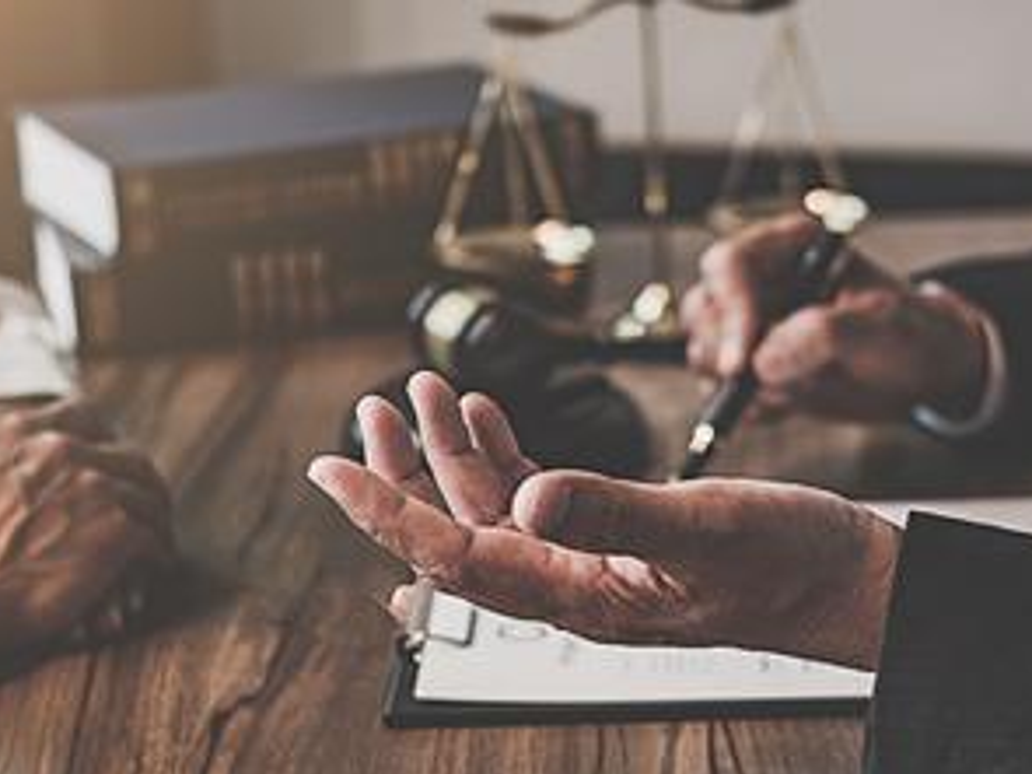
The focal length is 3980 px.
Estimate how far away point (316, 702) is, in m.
1.338
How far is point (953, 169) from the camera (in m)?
2.041
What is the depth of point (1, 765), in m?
1.302
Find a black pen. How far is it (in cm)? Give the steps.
Location: (792, 299)
Opposite edges: (680, 481), (855, 197)
Span in pixels = √((855 − 680)² + (481 − 197)²) = 334 px
Physical span ≈ 13.1 cm
Distance = focal length × physical span ÷ span in pixels = 3980 × 13.1 ÷ 334 = 156.1 cm
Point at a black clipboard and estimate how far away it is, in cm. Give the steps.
Location: (564, 712)
Opposite edges: (386, 688), (858, 716)
Span in pixels = √((858 − 386)² + (716 − 688)²) = 473 px
Physical span ≈ 15.9 cm
Distance = focal length × physical span ÷ span in pixels = 3980 × 15.9 ÷ 473 = 133.8 cm
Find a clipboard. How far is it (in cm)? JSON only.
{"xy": [736, 670], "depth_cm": 134.0}
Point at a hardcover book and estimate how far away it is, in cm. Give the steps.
Location: (264, 159)
Opposite edges: (26, 180), (592, 124)
Span in pixels = √((592 − 26)² + (180 − 124)²) = 569 px
Physical span ≈ 24.1 cm
Distance = focal length × physical span ÷ span in pixels = 3980 × 24.1 ÷ 569 = 168.6 cm
